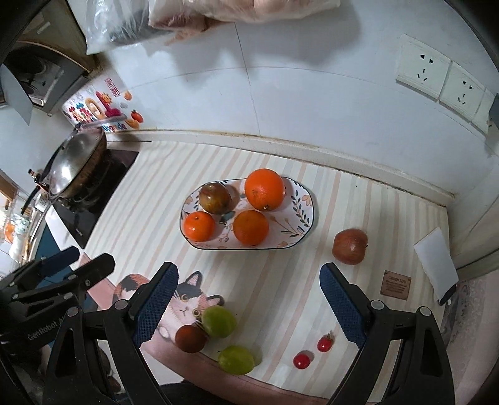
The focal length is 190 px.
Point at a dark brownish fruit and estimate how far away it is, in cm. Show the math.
Position in the image: (215, 197)
Opposite edges: (198, 200), (231, 197)
Apparent size = √((231 - 198)² + (200 - 197)²) = 33 px
Physical size ≈ 6.7 cm
Depth = focal length · physical size / apparent size = 190 · 6.7 / 33 = 38.6 cm
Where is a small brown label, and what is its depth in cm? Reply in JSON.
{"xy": [396, 285], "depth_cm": 27.4}
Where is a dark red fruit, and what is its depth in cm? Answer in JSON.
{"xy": [190, 338], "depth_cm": 26.4}
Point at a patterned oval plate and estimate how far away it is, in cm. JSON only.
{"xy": [304, 212], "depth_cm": 36.7}
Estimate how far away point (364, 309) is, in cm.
6.5
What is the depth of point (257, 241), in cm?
33.6
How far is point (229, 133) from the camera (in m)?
0.477
